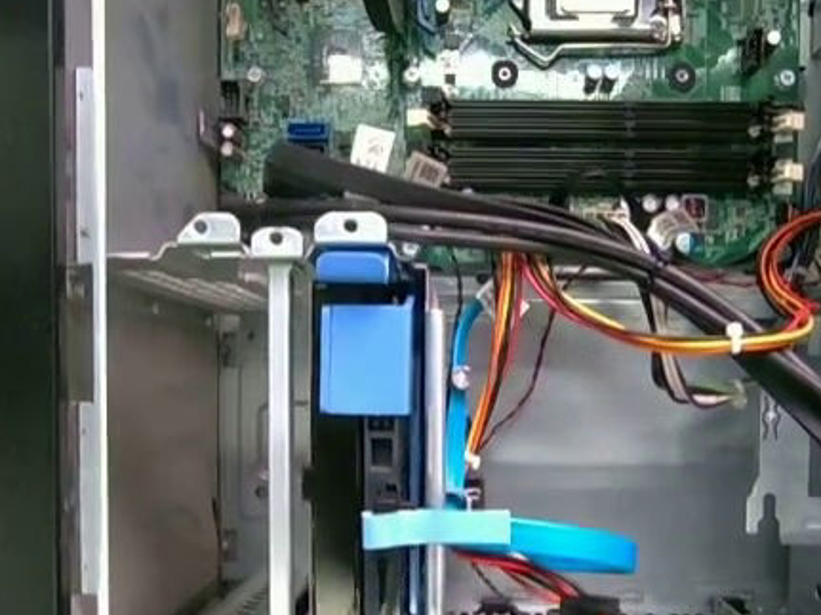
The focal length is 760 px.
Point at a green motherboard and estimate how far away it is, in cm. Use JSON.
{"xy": [301, 54], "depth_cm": 31.9}
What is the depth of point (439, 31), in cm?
31.8
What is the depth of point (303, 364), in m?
0.19
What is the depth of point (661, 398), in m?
0.34
